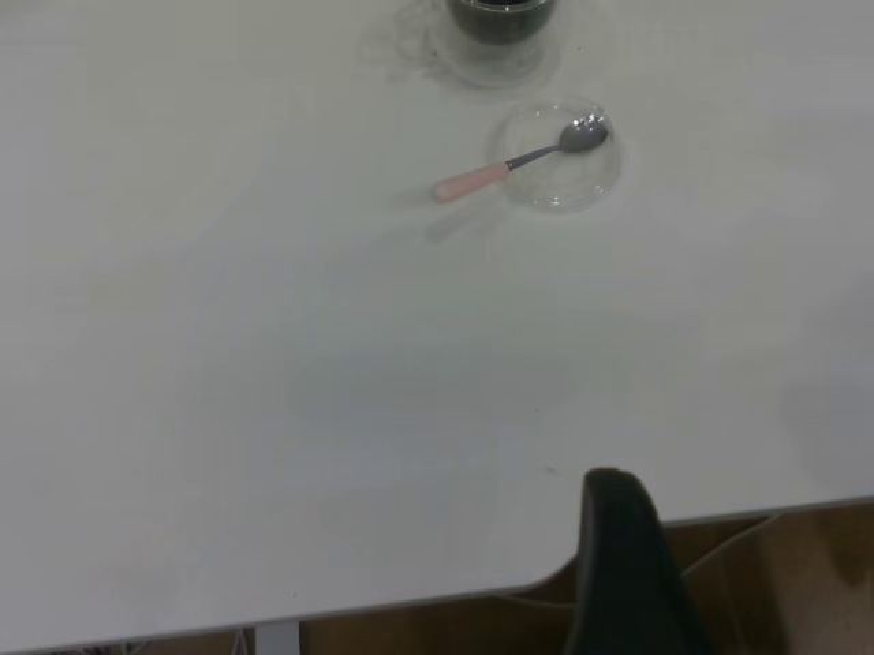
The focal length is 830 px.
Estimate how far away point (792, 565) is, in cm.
133.0
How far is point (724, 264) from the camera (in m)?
0.531
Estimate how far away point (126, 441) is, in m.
0.486
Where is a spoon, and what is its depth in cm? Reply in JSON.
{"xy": [587, 133], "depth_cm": 56.6}
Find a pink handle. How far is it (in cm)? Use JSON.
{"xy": [456, 187], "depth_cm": 55.3}
